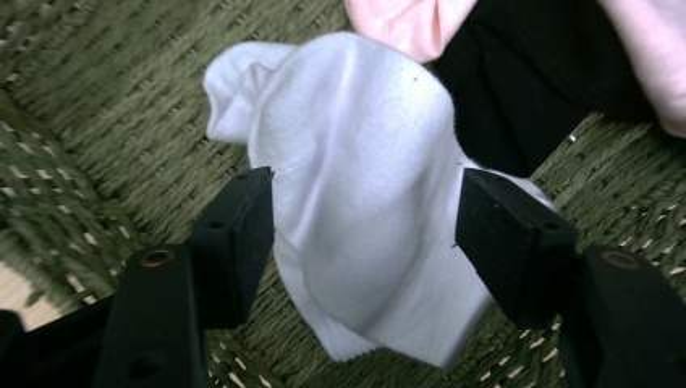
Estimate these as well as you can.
* **Euclidean the crumpled white cloth sock @ (x=356, y=194)–the spot at pixel (x=520, y=165):** 9 cm
* **additional distance the spot at pixel (x=513, y=55) beyond the crumpled white cloth sock @ (x=356, y=194):** 3 cm
* **the spot at pixel (x=513, y=55) to the spot at pixel (x=340, y=21) straight line:** 8 cm
* **measured depth of the spot at pixel (x=2, y=244):** 11 cm
* **the spot at pixel (x=63, y=26) depth from viewpoint:** 16 cm
* **depth reading for the spot at pixel (x=520, y=165):** 16 cm
* **the spot at pixel (x=340, y=21) z-depth:** 16 cm
* **the spot at pixel (x=8, y=240) distance from lens:** 11 cm
